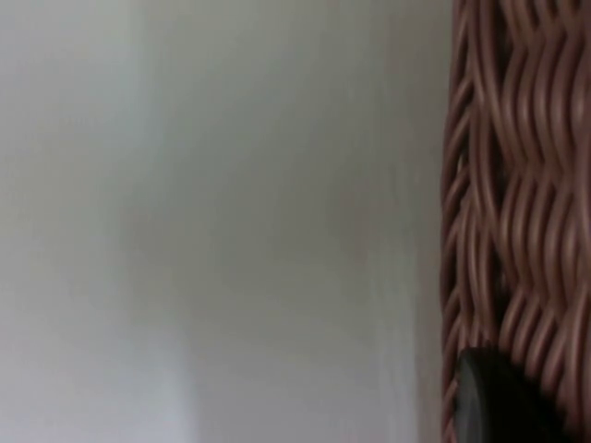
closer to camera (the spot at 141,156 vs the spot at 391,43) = the spot at 141,156
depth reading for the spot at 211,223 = 15 centimeters
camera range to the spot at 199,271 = 15 centimeters
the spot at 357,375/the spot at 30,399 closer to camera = the spot at 30,399
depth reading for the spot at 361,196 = 17 centimeters
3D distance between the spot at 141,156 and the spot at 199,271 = 3 centimeters
